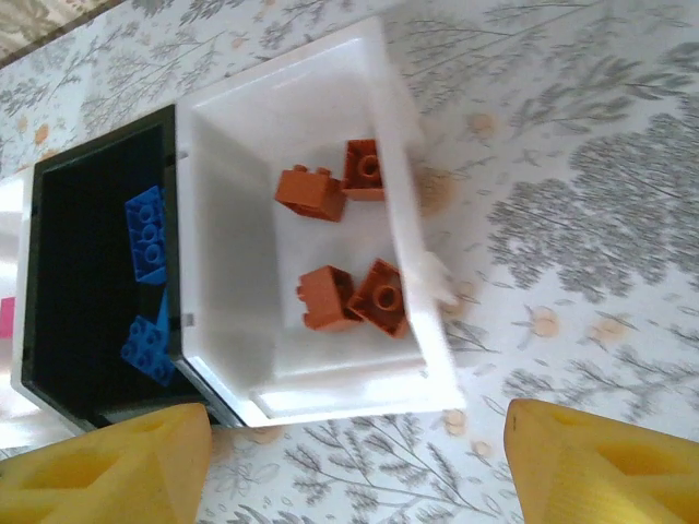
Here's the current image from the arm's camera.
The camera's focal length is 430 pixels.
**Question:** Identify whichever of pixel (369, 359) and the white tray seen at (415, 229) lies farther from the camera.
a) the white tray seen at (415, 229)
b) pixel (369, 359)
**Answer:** b

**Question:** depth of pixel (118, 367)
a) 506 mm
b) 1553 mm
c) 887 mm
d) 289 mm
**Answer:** d

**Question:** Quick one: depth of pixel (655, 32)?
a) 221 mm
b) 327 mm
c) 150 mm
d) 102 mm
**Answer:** a

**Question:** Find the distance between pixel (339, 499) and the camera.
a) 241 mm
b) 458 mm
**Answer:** a

